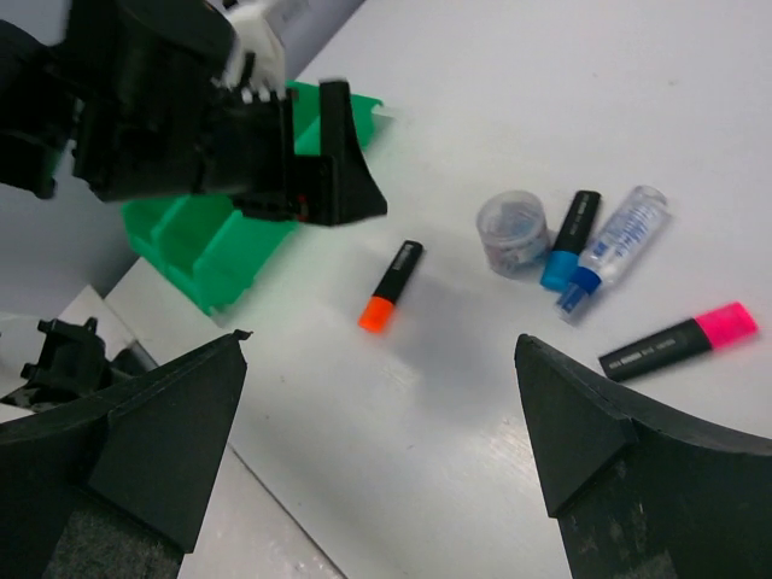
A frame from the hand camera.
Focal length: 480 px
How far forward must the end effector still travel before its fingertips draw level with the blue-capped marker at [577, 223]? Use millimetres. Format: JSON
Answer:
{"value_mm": 234}
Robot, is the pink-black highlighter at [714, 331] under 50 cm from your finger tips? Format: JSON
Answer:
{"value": true}
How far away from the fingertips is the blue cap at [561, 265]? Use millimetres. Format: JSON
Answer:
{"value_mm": 299}
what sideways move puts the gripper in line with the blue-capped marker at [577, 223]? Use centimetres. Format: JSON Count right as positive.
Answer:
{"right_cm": 16.6}
